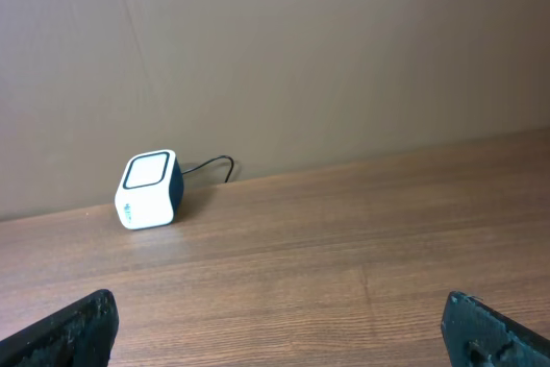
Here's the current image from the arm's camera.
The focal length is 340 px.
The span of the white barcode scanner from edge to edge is 10 cm.
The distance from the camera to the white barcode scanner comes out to 52 cm.
